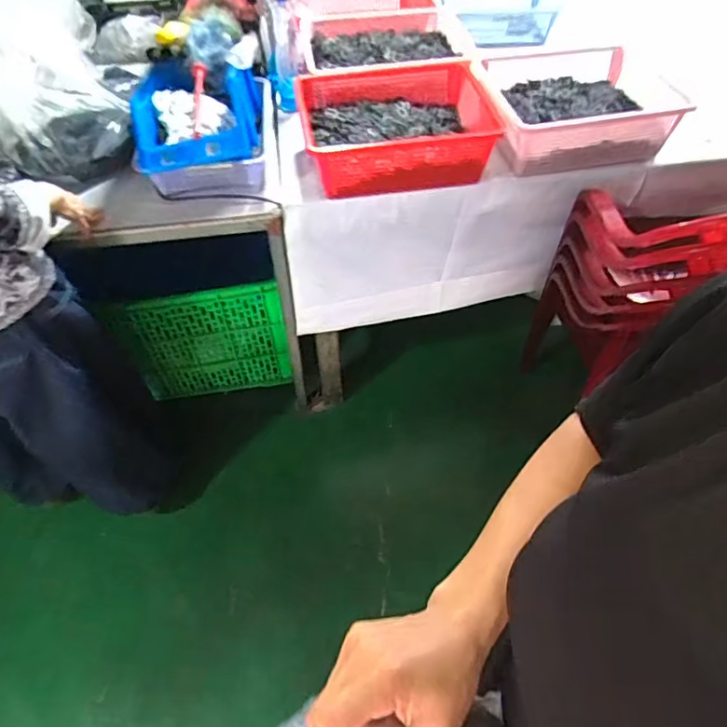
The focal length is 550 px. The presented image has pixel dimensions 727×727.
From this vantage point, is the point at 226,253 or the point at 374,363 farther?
the point at 374,363

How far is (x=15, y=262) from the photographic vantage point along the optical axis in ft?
2.887

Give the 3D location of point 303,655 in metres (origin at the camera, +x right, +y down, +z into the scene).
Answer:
(-0.138, 0.670, 1.257)

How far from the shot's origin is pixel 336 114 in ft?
3.793

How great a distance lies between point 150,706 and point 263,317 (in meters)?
0.922

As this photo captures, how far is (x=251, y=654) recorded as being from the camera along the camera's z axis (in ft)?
4.046

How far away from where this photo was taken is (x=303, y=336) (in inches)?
53.77

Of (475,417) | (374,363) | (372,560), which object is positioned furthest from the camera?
(475,417)

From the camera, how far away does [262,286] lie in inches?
54.12

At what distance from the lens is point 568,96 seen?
1148 mm

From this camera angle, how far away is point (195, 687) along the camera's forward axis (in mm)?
1180

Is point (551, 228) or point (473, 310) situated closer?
point (551, 228)

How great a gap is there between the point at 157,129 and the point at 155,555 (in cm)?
95.8

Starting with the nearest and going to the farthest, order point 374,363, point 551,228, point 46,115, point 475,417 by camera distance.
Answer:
point 46,115 < point 551,228 < point 374,363 < point 475,417

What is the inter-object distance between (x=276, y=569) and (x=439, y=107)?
1.139 meters

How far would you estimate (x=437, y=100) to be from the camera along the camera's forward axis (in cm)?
119.6

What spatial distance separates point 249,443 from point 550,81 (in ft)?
3.898

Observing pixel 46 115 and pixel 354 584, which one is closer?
pixel 46 115

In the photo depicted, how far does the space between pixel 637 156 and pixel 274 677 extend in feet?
4.424

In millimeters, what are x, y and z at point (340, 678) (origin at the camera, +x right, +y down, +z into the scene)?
(-13, 182, 315)

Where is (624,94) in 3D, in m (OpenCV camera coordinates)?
(0.570, -0.586, 1.194)

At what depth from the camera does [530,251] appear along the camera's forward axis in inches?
51.23

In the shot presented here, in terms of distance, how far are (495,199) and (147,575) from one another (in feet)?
3.780
